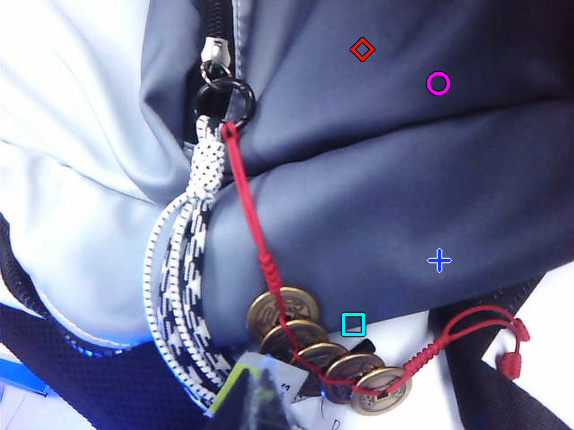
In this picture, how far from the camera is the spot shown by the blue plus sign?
Roughly 0.129 meters.
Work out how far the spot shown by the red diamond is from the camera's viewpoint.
Roughly 0.131 meters.
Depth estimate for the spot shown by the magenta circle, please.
Roughly 0.120 meters.
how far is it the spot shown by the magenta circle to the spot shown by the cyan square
Roughly 0.083 meters.
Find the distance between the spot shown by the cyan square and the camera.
Roughly 0.142 meters.
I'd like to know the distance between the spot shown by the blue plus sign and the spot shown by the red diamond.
Roughly 0.072 meters.
